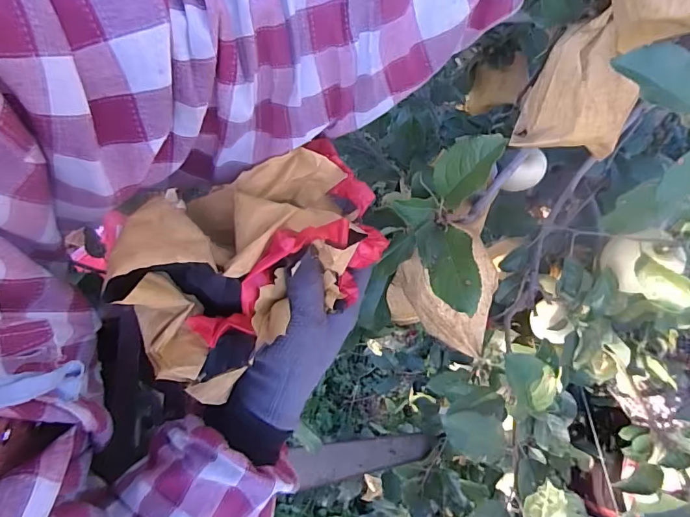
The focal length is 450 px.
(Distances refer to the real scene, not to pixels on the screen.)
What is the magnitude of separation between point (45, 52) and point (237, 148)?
129 mm

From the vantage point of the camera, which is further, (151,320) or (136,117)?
(151,320)

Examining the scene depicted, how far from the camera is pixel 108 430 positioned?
310mm

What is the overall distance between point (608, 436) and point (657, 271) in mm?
704

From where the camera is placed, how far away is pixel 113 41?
19.4cm

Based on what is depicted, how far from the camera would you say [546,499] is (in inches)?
13.36

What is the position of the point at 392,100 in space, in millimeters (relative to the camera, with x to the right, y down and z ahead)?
(30, -100, 285)

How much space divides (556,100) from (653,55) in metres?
0.102

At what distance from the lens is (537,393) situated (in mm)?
415

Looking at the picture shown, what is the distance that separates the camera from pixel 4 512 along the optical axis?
208mm

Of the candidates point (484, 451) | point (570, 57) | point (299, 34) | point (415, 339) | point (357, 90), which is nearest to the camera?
point (299, 34)

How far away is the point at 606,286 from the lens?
19.27 inches

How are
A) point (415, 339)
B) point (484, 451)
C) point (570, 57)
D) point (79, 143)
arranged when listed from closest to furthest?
point (79, 143)
point (570, 57)
point (484, 451)
point (415, 339)

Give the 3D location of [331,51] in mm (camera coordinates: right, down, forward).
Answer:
(-8, -117, 255)

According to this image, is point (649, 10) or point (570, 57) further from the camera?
point (570, 57)

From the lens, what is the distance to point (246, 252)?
0.280 meters

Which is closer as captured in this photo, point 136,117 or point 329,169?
point 136,117

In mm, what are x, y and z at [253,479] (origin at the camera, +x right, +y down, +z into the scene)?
(-60, 145, 295)

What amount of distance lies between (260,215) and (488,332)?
1.623ft

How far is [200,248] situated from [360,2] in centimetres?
16.7

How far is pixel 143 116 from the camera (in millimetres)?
217

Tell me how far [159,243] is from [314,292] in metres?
0.104

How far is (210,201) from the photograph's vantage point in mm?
313
